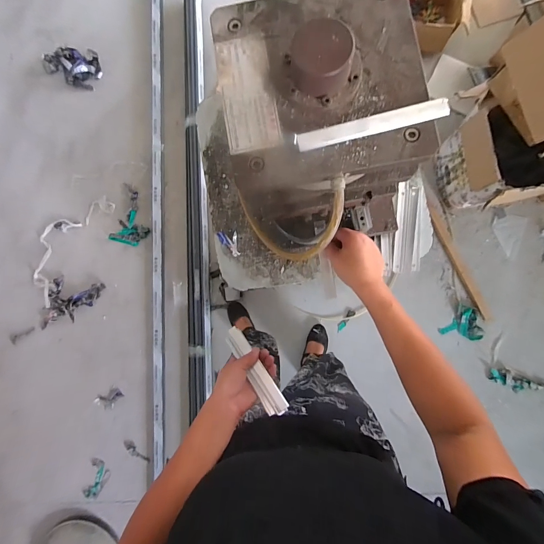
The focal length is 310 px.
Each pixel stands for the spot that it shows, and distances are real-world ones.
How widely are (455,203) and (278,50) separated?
133.1 cm

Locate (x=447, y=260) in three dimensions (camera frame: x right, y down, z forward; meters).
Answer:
(0.827, -0.056, 1.451)

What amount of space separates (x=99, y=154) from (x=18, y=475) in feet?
5.53

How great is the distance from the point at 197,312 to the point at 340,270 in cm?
107.5

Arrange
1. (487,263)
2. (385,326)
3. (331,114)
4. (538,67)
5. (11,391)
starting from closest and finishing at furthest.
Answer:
1. (331,114)
2. (385,326)
3. (538,67)
4. (487,263)
5. (11,391)

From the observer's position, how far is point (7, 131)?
1566 mm

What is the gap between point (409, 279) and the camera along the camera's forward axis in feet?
4.72

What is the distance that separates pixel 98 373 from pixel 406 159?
5.483ft

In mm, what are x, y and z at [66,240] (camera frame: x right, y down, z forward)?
(-1036, -158, 1551)

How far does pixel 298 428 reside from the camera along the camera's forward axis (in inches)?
17.81

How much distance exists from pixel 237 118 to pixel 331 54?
115 mm

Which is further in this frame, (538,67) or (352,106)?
(538,67)

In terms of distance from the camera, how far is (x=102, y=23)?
1613 mm

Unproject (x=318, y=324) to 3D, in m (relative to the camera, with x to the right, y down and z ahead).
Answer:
(0.223, 0.247, 1.456)

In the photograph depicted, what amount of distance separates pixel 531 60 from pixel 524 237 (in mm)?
843

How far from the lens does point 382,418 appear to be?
1296 millimetres

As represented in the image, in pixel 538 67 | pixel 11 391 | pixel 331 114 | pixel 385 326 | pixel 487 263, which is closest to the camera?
pixel 331 114

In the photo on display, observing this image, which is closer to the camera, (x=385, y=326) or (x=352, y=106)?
(x=352, y=106)

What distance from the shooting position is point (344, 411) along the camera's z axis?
0.56 meters

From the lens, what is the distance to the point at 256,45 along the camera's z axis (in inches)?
13.85

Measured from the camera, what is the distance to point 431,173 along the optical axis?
59.80 inches

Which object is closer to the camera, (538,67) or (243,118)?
(243,118)

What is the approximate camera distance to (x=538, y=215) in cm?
144.0
